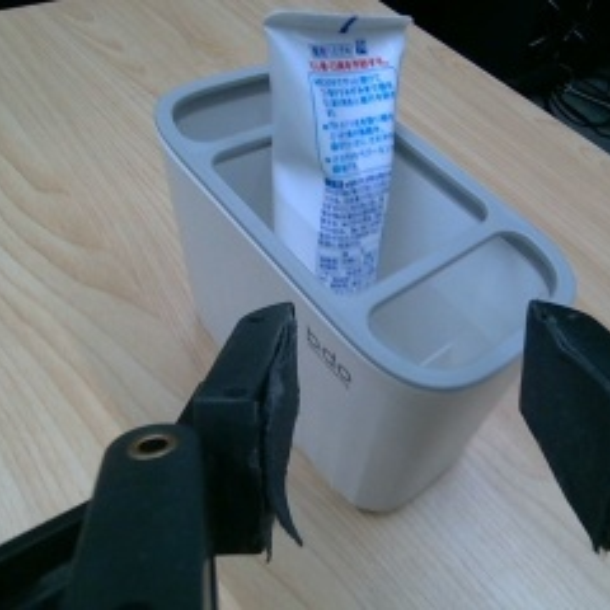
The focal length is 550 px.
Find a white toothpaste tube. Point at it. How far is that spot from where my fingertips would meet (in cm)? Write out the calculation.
Where the fingertips would meet: at (408, 337), depth ~ 11.2 cm
White toothpaste tube: at (334, 52), depth ~ 16.1 cm
Forward = object depth - fingertip depth = 16.1 - 11.2 = 4.9 cm
Right of the fingertips ~ -1.8 cm
Down from the fingertips ~ -8.1 cm
Total distance = sqrt(forward**2 + right**2 + down**2) = sqrt(4.9**2 + (-1.8)**2 + (-8.1)**2) = 9.6 cm
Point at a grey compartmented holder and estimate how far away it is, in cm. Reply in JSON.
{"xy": [443, 306], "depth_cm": 21.0}
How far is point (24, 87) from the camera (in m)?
0.37
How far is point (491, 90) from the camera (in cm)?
45.3
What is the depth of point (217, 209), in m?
0.17
